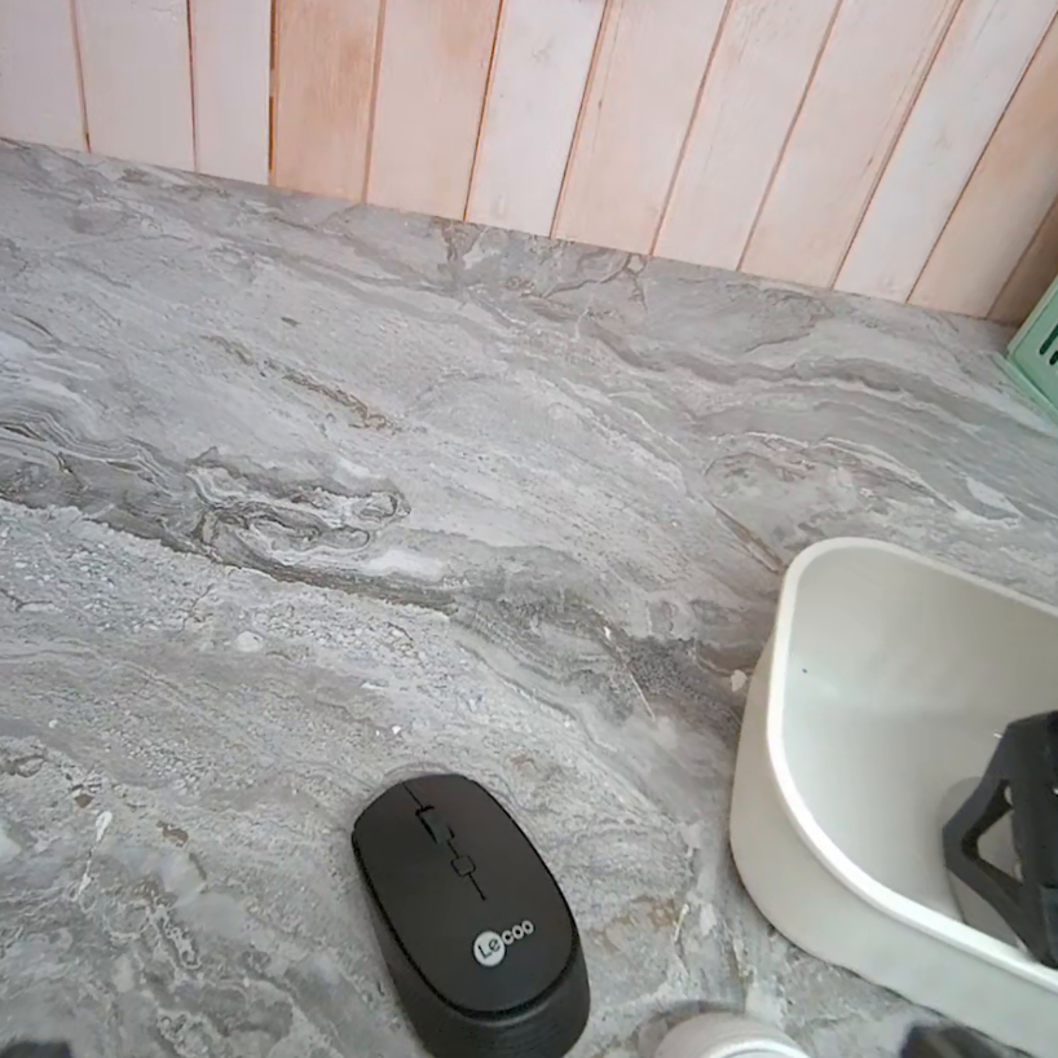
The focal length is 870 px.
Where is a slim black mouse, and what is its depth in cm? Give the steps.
Pixel: (477, 928)
Opposite edges: (386, 960), (561, 892)
Apparent size = sqrt((561 - 386)^2 + (960 - 892)^2) = 188 px
True size: about 5.7 cm
Depth = focal length * true size / apparent size = 870 * 5.7 / 188 = 26.4 cm
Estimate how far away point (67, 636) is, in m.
0.33
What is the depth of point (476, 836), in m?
0.28
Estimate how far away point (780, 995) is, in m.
0.29
